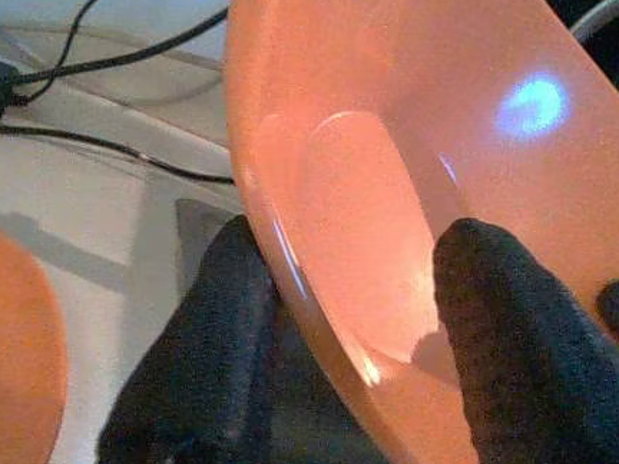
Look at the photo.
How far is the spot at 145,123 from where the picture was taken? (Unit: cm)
The depth is 52.9cm.
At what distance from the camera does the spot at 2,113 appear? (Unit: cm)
The depth is 45.2cm.
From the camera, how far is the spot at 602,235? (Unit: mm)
The camera is 224mm from the spot at 602,235.
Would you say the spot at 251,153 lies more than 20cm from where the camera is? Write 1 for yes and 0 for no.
0
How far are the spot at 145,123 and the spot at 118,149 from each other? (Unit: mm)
Best guess: 44mm.
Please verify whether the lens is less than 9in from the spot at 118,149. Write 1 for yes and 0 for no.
0
